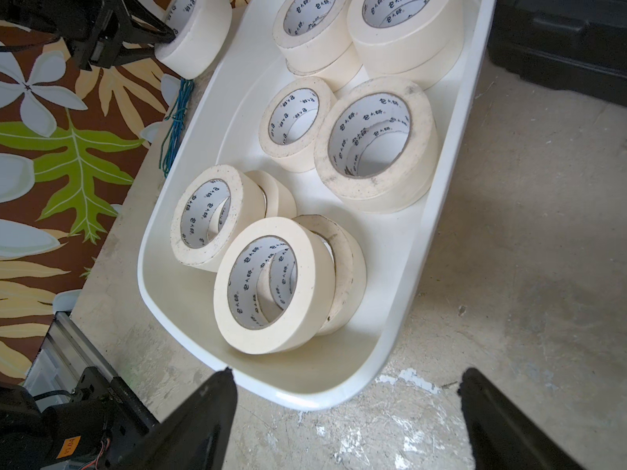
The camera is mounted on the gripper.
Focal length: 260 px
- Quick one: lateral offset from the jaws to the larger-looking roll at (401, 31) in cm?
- Should be 5 cm right.
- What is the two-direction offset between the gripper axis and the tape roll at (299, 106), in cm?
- Move the gripper 7 cm left and 7 cm up.
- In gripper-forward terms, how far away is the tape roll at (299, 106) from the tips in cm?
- About 35 cm, forward only.
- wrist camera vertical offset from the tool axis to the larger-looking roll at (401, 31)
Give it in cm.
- Shift 14 cm up to line up.
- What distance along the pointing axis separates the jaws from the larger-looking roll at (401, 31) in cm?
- Close to 25 cm.
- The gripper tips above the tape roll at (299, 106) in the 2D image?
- No.
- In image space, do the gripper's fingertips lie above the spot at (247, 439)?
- Yes.
